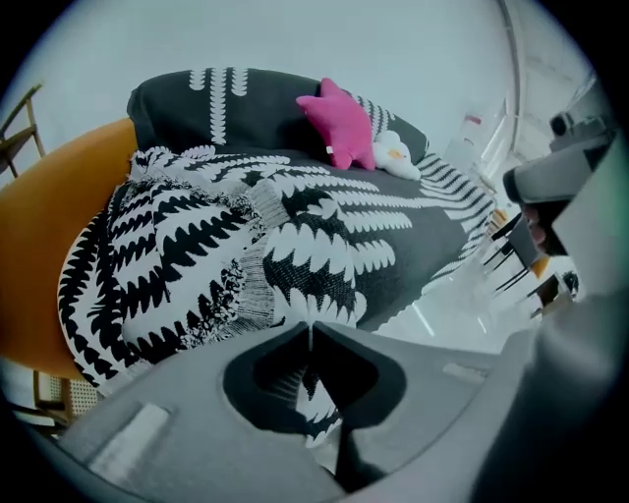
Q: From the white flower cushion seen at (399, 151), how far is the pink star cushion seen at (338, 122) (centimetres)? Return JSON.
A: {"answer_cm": 45.3}
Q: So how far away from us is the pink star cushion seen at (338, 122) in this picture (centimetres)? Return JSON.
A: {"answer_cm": 36.6}
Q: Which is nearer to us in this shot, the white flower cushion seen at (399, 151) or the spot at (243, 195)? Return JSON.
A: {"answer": "spot at (243, 195)"}
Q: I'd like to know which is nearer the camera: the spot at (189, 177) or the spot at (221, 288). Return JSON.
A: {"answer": "spot at (221, 288)"}
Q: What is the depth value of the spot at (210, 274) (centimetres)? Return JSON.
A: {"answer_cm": 11.9}
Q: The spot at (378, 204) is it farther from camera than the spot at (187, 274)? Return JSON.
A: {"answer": true}
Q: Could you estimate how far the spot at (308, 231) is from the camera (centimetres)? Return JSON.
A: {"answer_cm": 14.3}
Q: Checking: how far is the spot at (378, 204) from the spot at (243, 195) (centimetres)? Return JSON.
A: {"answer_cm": 27.2}
